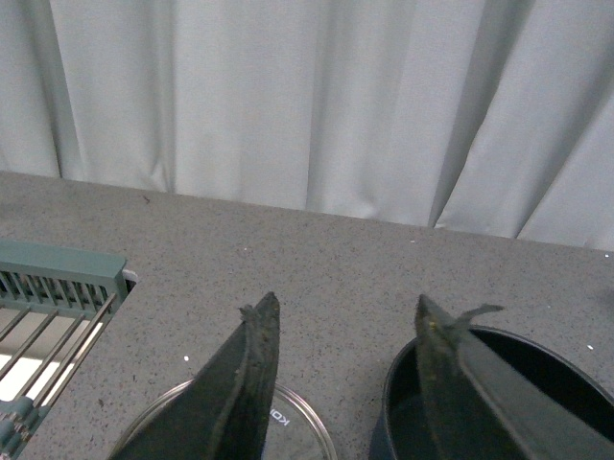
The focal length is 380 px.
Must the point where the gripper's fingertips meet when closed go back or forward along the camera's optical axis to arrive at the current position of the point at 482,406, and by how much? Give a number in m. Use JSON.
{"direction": "back", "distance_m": 0.034}

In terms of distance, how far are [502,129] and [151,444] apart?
50.9 cm

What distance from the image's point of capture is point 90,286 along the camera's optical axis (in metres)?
0.451

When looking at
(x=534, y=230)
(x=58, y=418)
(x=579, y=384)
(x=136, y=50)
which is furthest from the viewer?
(x=534, y=230)

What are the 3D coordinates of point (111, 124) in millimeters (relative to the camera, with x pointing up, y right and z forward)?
(155, -269, 525)

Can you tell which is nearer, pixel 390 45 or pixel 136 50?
pixel 390 45

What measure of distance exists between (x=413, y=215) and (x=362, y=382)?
28.9cm

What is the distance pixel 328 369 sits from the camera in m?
0.355

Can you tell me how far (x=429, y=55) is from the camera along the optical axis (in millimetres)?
428

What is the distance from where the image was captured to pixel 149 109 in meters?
0.520

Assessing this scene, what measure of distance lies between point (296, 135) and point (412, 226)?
21.5 cm

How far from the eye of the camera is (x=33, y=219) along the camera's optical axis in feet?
1.662

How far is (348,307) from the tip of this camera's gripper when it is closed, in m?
0.330

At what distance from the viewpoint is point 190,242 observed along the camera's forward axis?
491 mm

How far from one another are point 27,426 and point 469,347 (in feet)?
1.273

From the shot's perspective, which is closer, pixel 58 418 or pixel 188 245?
pixel 58 418

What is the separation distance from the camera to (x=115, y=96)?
50.1 centimetres

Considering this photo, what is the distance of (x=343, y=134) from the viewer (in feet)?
1.686

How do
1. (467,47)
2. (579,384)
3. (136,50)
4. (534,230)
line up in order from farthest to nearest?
(534,230), (136,50), (467,47), (579,384)

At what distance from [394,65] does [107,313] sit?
17.95 inches

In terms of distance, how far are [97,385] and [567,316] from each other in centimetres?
50.0

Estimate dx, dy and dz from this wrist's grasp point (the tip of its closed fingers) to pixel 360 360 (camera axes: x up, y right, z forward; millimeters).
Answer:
(-101, 41, 265)

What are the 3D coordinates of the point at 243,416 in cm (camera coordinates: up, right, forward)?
(-3.2, -1.1, 6.7)

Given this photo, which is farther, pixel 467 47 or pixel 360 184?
pixel 360 184

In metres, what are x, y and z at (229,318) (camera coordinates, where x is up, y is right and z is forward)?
(-0.085, -0.079, 0.396)

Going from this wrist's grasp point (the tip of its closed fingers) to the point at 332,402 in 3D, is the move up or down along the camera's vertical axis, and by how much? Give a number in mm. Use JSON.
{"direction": "down", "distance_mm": 124}

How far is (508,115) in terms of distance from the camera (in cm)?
45.0
